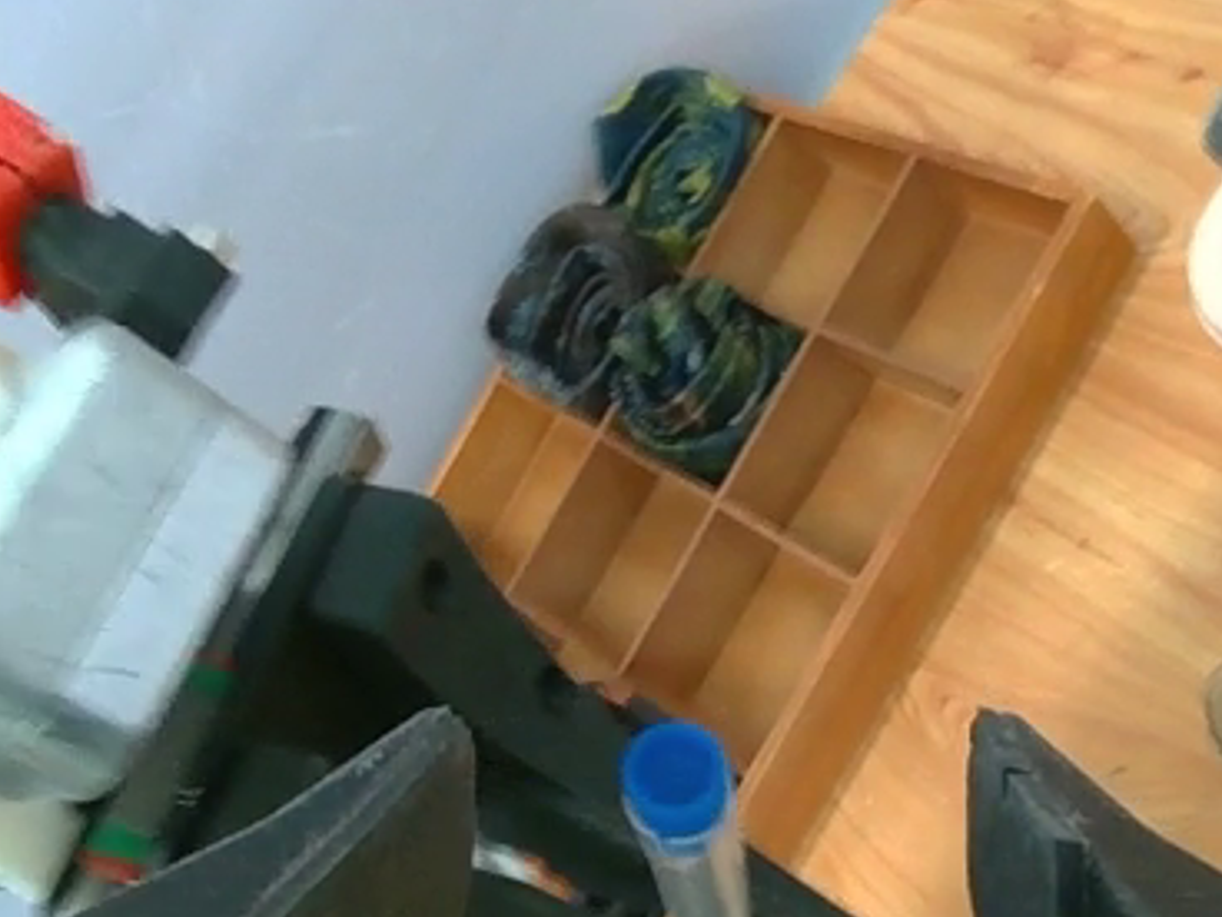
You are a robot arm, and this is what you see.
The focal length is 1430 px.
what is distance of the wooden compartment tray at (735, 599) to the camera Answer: The camera is 62.0 cm from the wooden compartment tray at (735, 599).
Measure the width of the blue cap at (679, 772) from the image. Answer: I'd say 1.4 cm.
